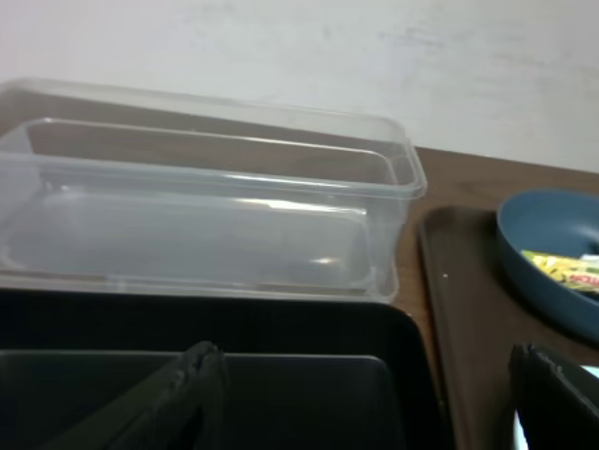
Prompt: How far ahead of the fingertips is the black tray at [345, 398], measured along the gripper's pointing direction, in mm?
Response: Around 118 millimetres to go.

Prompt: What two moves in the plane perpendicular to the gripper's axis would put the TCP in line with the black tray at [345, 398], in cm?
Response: The gripper should go 1.2 centimetres left and 14.9 centimetres down.

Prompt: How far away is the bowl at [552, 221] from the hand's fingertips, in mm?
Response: 409 millimetres, roughly.

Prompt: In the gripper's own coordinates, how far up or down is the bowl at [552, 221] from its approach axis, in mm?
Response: The TCP, moving up or down in the tool frame to center on the bowl at [552, 221], needs to go 140 millimetres down.

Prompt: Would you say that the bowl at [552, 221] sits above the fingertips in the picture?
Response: Yes.

